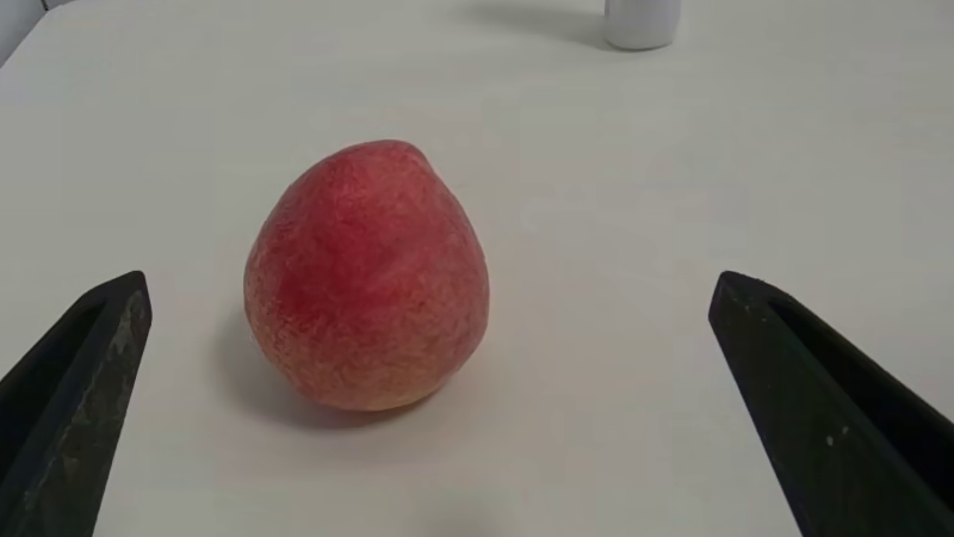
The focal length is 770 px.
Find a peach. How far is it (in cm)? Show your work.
Pixel: (369, 277)
Edges: (291, 184), (441, 385)
Apparent size = √((441 − 291)² + (385 − 184)²) = 251 px
Real size ≈ 7.1 cm
Distance from the camera = focal length × real size ÷ apparent size = 770 × 7.1 ÷ 251 = 21.8 cm
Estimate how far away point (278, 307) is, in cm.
21.0
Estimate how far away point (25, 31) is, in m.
0.576
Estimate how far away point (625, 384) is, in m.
0.236
